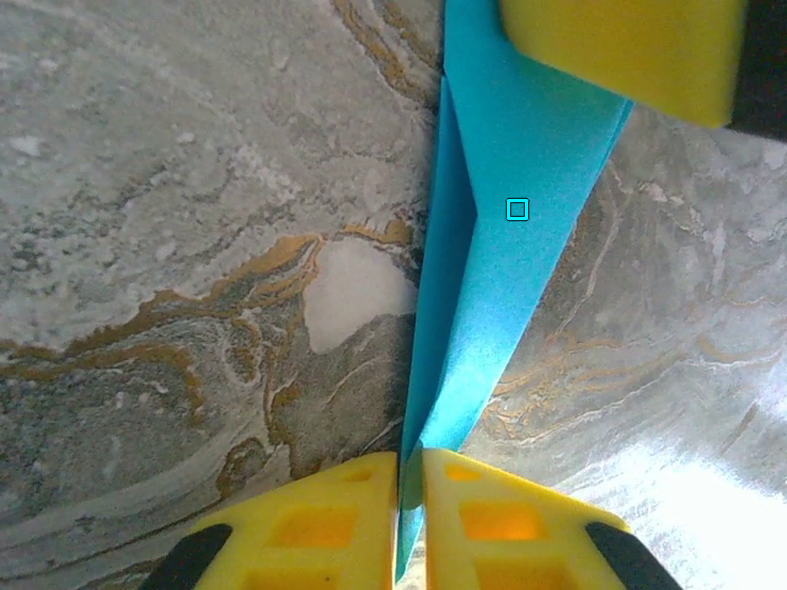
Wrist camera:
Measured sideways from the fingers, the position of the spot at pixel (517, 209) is 2.0 centimeters right.
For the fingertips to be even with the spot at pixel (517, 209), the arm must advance 2.0 centimeters.
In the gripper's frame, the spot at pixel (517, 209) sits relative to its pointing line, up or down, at 4.7 centimeters up.
